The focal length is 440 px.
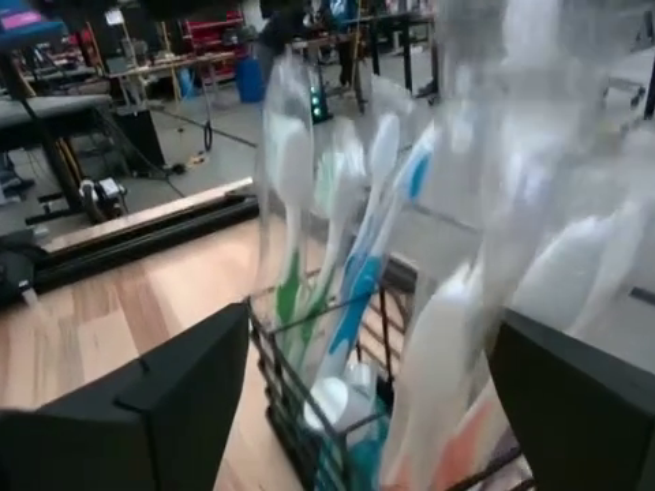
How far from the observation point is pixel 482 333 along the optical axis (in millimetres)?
103

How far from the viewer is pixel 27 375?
0.377m

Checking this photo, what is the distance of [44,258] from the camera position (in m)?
0.535

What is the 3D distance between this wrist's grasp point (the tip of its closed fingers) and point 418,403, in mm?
25

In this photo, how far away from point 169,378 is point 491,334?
0.070m

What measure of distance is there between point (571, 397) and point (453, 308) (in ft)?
0.104

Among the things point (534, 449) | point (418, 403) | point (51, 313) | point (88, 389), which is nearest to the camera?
point (88, 389)

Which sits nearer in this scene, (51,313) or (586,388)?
(586,388)

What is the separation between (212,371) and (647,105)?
162.73 inches

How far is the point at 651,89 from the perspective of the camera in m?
3.169

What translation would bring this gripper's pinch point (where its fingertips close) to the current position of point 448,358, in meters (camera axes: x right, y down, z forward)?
(0.018, 0.008, -0.005)

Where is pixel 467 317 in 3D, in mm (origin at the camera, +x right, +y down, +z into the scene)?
(31, 16, 100)

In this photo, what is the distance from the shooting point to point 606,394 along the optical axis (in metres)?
0.066

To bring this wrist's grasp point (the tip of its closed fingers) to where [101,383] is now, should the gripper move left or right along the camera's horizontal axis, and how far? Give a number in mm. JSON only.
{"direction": "left", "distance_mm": 44}

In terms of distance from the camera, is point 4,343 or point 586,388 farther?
point 4,343

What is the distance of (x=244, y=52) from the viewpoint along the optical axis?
577.1 centimetres

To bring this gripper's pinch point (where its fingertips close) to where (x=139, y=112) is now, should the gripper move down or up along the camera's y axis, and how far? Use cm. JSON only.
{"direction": "up", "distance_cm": 113.8}

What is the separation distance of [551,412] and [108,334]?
42.0 cm

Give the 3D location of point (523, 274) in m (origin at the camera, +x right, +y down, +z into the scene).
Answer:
(0.044, 0.007, 0.099)

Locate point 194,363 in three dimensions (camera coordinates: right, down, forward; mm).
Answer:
(-22, 20, 74)

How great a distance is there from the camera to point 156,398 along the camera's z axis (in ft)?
0.205

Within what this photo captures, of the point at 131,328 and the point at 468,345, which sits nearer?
the point at 468,345

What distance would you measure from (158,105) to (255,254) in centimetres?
593.0

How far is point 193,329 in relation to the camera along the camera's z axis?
0.294 ft

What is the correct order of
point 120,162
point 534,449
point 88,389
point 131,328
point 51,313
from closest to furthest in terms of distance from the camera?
point 88,389, point 534,449, point 131,328, point 51,313, point 120,162

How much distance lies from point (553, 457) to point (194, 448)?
2.49 inches

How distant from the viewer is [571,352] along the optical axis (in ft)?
0.256
